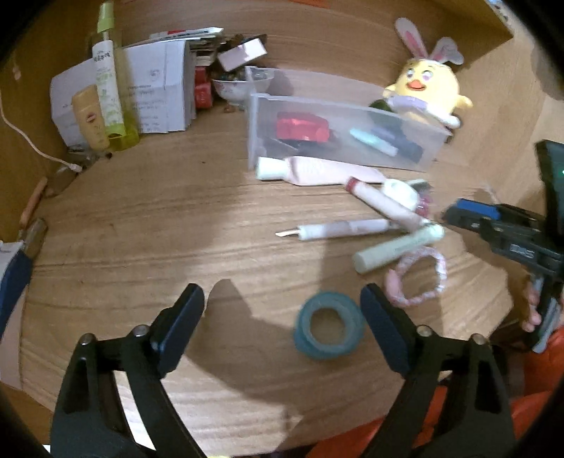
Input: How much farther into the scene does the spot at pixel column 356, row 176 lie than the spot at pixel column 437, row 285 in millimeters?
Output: 64 millimetres
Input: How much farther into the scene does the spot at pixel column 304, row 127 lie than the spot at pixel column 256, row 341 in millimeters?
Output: 73 millimetres
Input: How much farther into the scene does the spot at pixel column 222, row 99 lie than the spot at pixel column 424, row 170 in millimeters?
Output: 72 millimetres
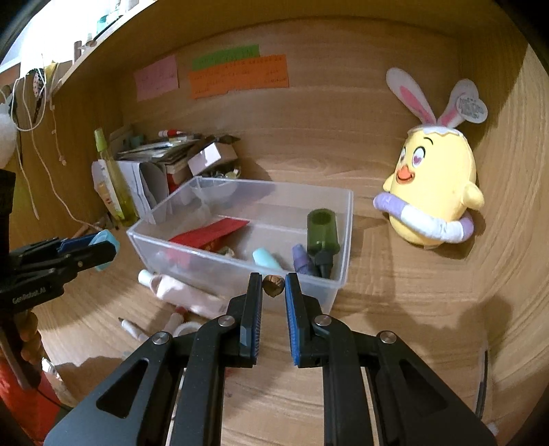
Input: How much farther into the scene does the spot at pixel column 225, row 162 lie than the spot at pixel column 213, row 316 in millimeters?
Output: 187 millimetres
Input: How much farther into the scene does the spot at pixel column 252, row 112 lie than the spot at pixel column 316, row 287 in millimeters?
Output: 200 millimetres
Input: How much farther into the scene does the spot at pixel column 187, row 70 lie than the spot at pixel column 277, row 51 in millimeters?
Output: 55 millimetres
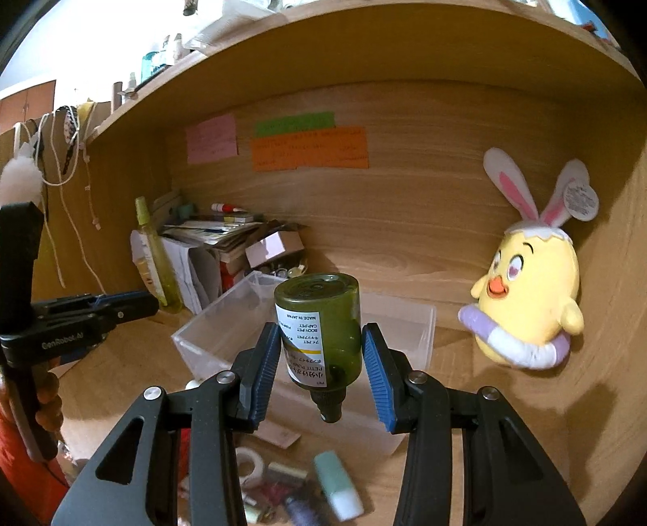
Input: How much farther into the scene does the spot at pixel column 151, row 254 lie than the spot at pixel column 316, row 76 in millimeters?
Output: 108 millimetres
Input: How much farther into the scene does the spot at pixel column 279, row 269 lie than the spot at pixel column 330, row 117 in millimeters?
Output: 71 millimetres
